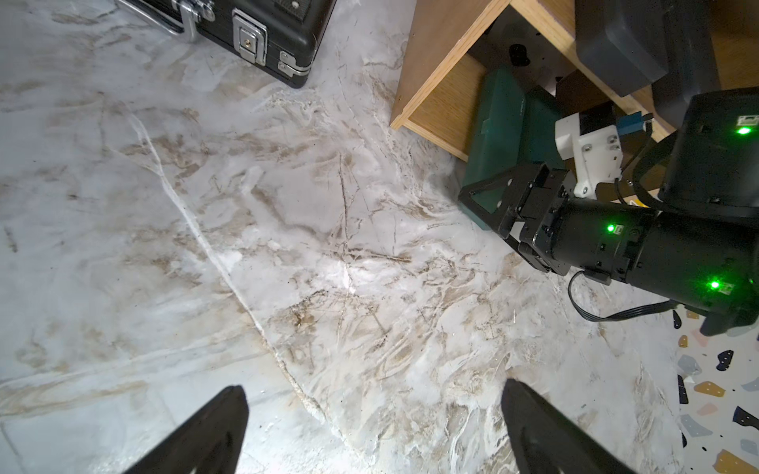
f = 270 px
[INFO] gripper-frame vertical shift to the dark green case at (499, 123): 66 millimetres up.
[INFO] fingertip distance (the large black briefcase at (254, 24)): 274 millimetres.
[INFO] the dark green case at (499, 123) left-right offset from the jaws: 156 millimetres right.
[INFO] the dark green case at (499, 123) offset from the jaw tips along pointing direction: 300 millimetres.
